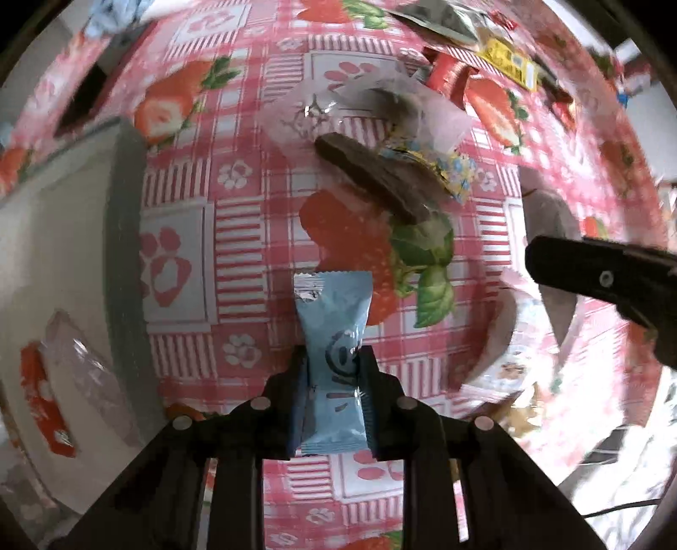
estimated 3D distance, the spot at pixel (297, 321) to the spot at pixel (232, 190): 7.6 cm.
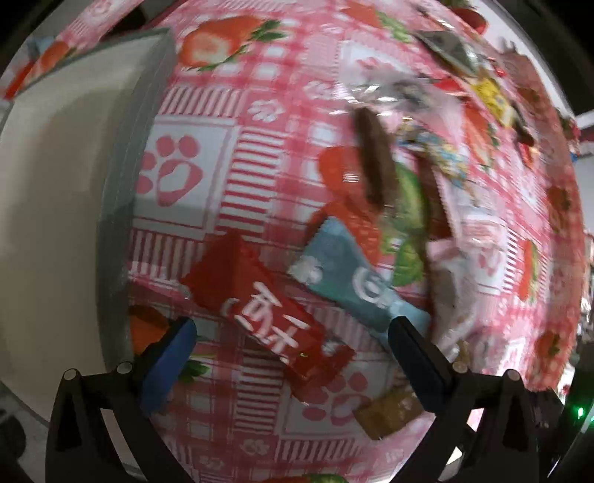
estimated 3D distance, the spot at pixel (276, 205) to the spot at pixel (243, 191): 2.0 cm.
